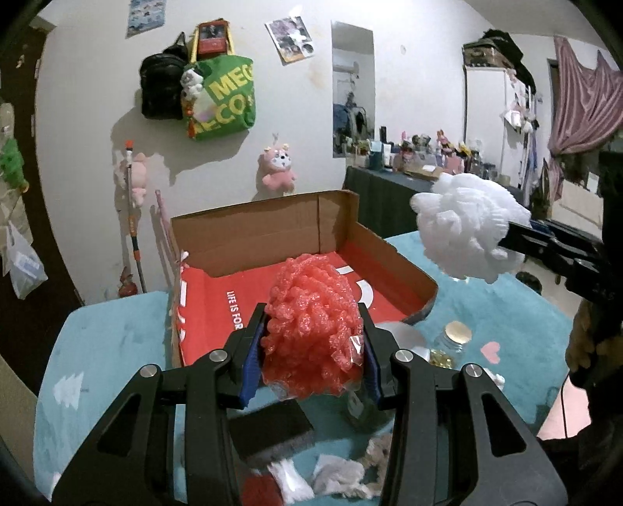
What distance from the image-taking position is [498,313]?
0.33 metres

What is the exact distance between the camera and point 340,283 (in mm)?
106

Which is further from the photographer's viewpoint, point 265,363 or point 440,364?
point 440,364

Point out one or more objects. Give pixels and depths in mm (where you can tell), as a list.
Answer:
- open cardboard box (272,234): 457 mm
- larger silver-lidded jar (405,338): 166 mm
- teal tablecloth (112,346)
- black block (272,427): 154 mm
- white puff (466,229): 129 mm
- red mesh puff (313,331)

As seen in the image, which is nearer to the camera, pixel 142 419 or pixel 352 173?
pixel 142 419

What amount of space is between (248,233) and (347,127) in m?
1.10

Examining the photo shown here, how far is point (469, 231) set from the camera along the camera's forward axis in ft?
0.42

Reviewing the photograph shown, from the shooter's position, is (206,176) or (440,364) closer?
(440,364)

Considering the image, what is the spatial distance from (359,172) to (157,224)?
111.4 cm

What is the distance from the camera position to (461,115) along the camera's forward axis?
59.67 inches

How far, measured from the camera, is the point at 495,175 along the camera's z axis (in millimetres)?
1299

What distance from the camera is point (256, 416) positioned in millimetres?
163

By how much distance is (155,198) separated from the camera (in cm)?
100.9

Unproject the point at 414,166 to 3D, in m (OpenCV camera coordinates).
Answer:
(0.587, -0.460, 1.205)

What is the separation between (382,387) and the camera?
0.07m

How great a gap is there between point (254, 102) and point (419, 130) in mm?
1166

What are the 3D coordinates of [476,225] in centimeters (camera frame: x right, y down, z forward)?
(10.6, -1.5, 12.6)

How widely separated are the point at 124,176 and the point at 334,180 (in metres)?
1.13
